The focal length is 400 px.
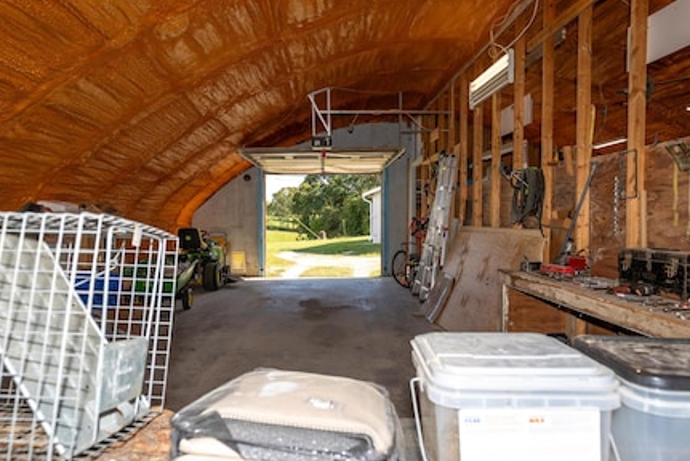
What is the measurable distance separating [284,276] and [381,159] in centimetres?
437

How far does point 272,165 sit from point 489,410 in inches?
358

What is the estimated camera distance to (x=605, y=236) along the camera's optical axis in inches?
131

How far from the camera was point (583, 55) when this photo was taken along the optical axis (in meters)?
3.49

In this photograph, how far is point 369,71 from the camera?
6465 mm

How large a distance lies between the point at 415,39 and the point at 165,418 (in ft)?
17.7

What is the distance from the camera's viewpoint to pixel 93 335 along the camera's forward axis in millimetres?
1060

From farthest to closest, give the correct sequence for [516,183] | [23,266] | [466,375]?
[516,183] > [23,266] > [466,375]

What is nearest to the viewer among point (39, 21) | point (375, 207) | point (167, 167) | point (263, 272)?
point (39, 21)

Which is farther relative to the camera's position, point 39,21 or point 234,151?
point 234,151

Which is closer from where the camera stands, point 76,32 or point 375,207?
point 76,32

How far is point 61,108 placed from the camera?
348 cm

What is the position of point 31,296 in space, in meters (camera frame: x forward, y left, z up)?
(0.94, 0.75, -0.16)

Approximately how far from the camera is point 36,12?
2535 millimetres

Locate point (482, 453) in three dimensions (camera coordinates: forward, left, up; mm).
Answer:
(845, -283, -459)

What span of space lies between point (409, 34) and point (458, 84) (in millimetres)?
1902

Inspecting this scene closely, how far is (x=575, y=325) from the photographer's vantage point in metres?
3.42

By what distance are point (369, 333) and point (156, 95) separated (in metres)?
3.81

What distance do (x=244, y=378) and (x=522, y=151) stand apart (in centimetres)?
449

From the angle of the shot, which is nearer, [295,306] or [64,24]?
[64,24]

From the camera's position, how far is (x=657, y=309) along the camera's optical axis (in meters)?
2.04

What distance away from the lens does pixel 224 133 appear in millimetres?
6655

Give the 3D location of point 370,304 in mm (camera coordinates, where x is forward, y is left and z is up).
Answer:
(6897, -429, -1268)
